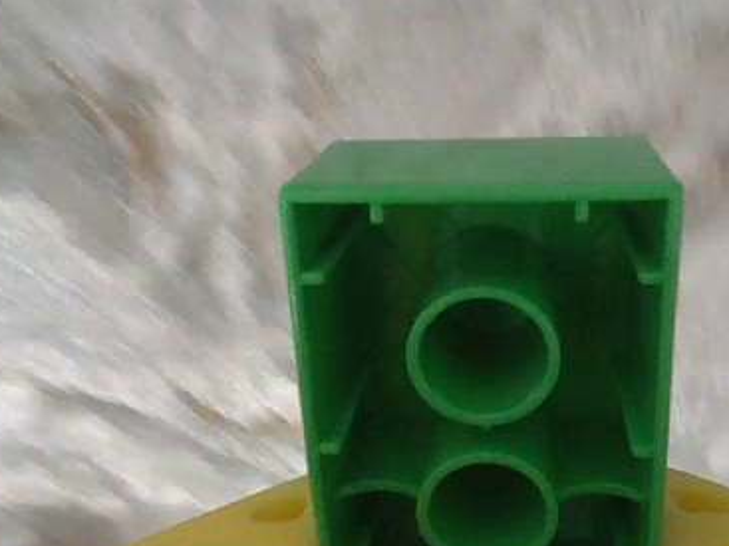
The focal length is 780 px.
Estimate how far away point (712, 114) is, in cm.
18.1
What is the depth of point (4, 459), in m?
0.214
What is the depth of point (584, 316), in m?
0.082
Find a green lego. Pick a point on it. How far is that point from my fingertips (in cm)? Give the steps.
Where the fingertips would meet: at (490, 510), depth ≈ 9.3 cm
Green lego: at (485, 284), depth ≈ 6.8 cm
Ahead = object depth − fingertip depth = 6.8 − 9.3 = -2.5 cm
Right of the fingertips ≈ -0.1 cm
Down from the fingertips ≈ -2.9 cm
Straight-line distance = √(ahead² + right² + down²) = √((-2.5)² + (-0.1)² + (-2.9)²) = 3.8 cm
